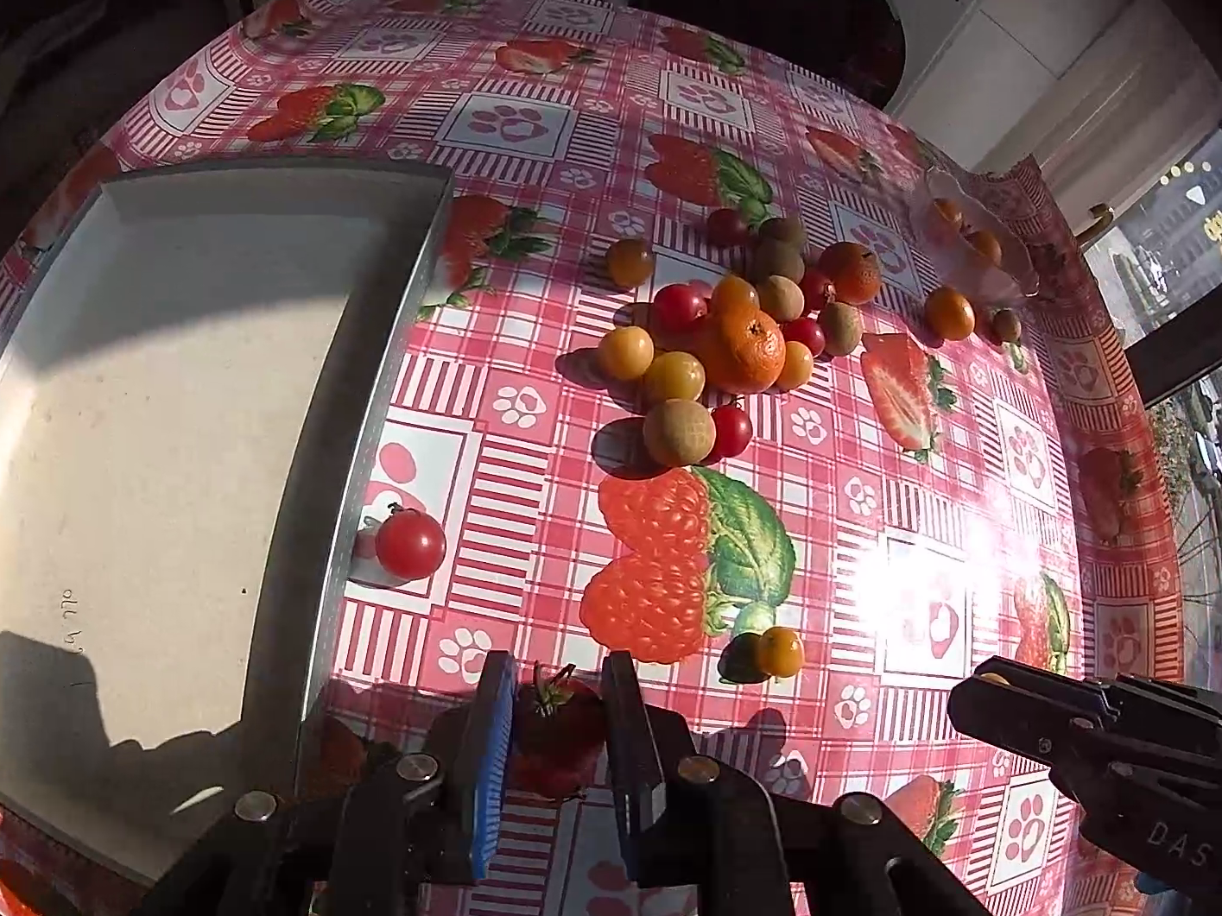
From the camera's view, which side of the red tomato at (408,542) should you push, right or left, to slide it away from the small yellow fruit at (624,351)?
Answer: right
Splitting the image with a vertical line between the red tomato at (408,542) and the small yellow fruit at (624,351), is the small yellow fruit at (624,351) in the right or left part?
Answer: right
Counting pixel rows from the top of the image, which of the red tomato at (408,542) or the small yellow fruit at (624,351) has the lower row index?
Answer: the small yellow fruit
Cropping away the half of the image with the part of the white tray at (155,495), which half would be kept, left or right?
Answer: right
